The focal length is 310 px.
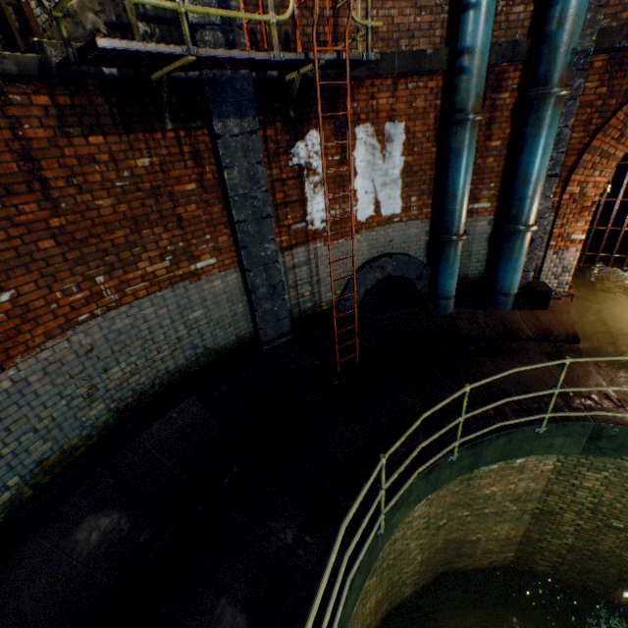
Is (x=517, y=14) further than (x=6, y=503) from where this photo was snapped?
Yes

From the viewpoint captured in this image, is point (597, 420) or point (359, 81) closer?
point (597, 420)

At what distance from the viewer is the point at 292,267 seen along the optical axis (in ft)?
19.4

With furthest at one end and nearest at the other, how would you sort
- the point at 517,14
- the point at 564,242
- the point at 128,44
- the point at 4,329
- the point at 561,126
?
1. the point at 564,242
2. the point at 561,126
3. the point at 517,14
4. the point at 4,329
5. the point at 128,44

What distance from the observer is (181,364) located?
5035mm

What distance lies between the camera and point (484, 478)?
5.57 meters

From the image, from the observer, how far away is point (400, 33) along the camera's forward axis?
4906 mm

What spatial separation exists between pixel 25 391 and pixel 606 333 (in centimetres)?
952

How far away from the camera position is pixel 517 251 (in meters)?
6.16

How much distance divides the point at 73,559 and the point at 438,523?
5.69 m

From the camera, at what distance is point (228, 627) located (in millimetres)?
2959

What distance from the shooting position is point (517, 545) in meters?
6.85

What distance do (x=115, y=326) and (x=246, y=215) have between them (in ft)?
7.91

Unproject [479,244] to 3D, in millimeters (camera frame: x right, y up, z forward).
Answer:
(3563, 1491, 6766)

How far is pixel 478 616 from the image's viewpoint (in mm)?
8781

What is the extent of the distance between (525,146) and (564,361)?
3.82 meters

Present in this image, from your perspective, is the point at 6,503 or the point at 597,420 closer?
the point at 6,503

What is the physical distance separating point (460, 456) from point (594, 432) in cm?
203

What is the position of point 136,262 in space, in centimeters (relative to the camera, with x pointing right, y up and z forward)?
(-233, 68, 414)

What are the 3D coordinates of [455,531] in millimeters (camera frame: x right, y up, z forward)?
(2900, -4445, 6422)

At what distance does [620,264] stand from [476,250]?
5.17 m

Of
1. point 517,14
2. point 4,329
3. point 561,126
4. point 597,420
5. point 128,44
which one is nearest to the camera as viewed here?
point 128,44

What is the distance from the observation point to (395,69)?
5023 millimetres
